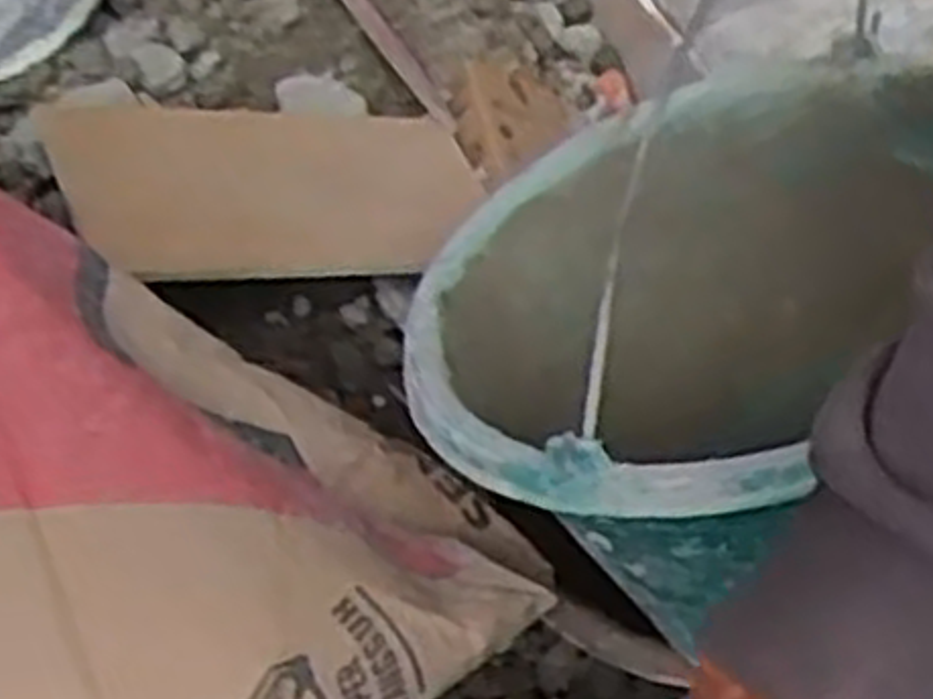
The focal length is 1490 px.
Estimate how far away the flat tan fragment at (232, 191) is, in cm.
78.4
